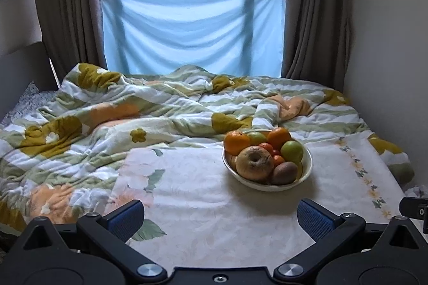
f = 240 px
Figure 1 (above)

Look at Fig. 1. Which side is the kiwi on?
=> right
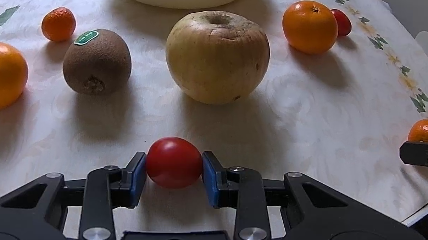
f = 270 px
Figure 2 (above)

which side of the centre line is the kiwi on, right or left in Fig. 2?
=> left
